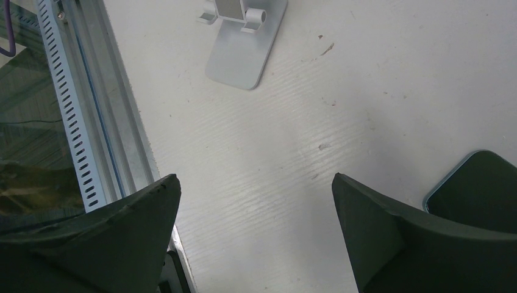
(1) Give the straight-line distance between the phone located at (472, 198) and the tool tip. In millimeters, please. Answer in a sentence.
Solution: Right now, the phone located at (472, 198) is 193 millimetres from the gripper tips.
